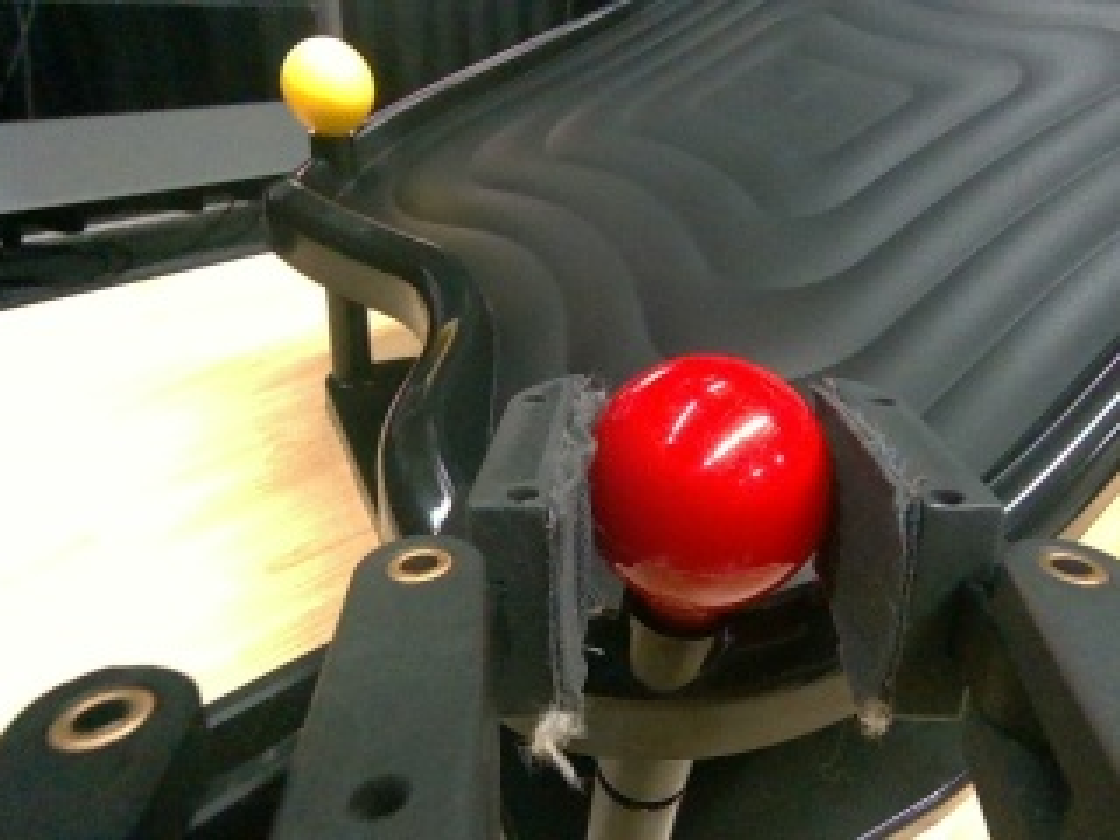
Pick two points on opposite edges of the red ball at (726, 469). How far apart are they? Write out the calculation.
Physical size: about 3.0 cm
Edge pixels: (599, 547), (811, 418)
Size in pixels = sqrt((811 - 599)^2 + (547 - 418)^2) = 248 px
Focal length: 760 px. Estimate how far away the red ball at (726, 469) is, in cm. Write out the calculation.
Depth = focal length * physical size / size in pixels = 760 * 3.0 / 248 = 9.2 cm
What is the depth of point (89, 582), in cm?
24.4
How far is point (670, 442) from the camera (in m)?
0.087
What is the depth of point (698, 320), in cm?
18.3
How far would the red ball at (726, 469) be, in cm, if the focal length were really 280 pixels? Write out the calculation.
Depth = focal length * physical size / size in pixels = 280 * 3.0 / 248 = 3.4 cm
